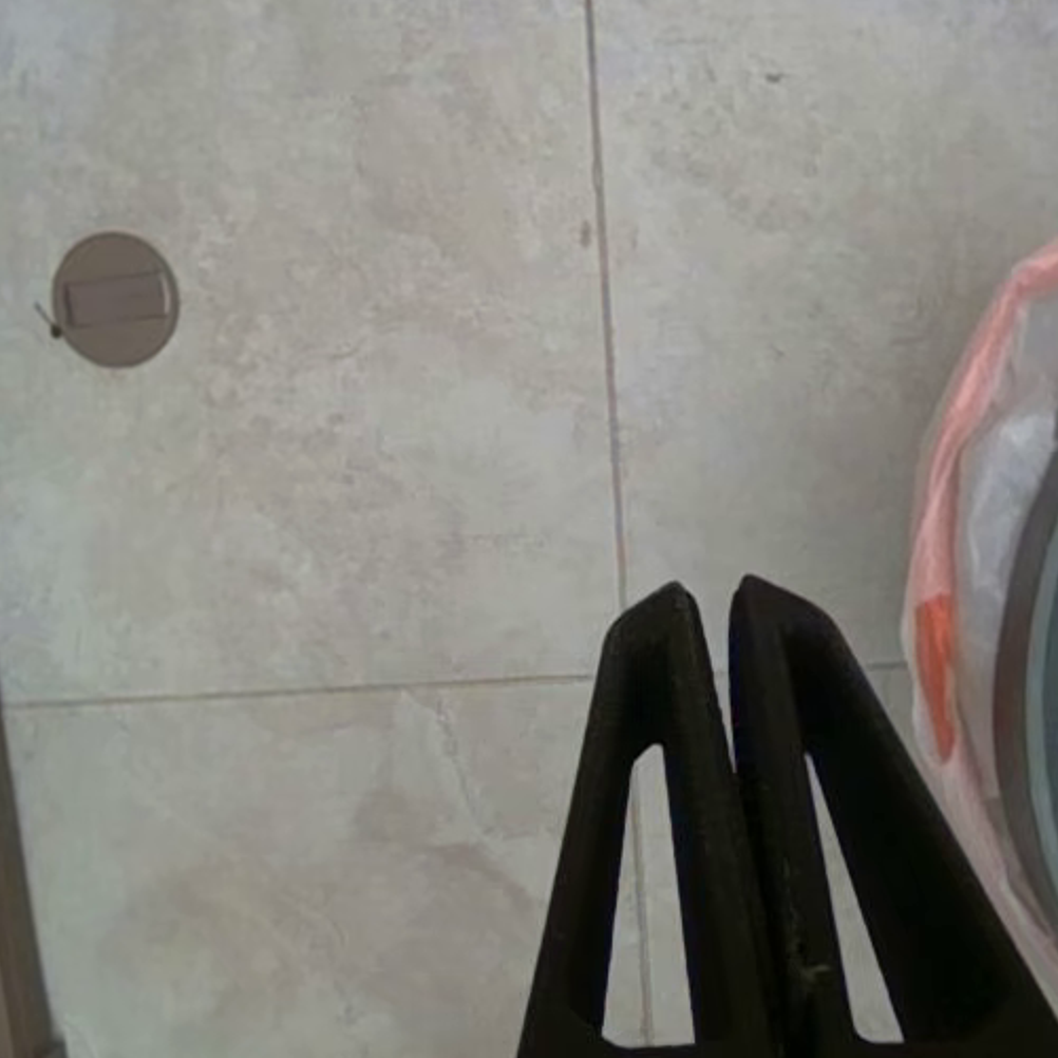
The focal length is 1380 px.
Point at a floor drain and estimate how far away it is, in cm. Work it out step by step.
Location: (110, 288)
Edges: (57, 270), (174, 329)
Size in pixels = sqrt((174 - 57)^2 + (329 - 270)^2) = 131 px
Real size ≈ 6.1 cm
Distance from the camera = focal length * real size / size in pixels = 1380 * 6.1 / 131 = 64.3 cm
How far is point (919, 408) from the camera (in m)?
0.597
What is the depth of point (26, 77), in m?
0.614
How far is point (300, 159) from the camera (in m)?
0.609
